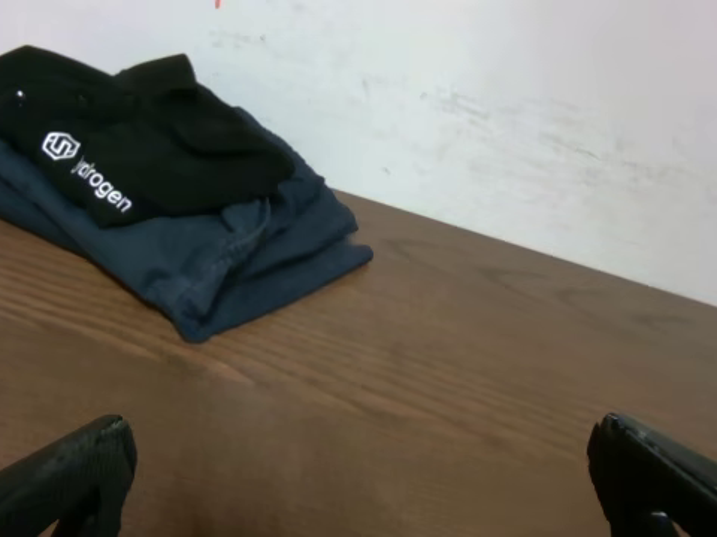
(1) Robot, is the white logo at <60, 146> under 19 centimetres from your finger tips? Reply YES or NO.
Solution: NO
